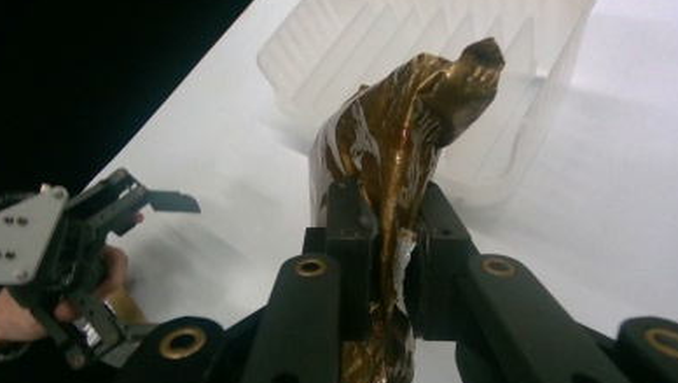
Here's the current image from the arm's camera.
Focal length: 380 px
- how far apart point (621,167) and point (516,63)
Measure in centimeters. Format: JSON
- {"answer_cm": 11.4}
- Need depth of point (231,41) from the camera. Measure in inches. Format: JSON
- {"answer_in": 21.5}
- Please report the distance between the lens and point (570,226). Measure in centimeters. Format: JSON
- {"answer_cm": 24.9}
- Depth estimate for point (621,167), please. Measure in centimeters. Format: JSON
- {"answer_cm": 25.2}
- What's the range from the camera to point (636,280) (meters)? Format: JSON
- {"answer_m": 0.221}
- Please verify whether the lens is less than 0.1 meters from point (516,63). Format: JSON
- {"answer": false}
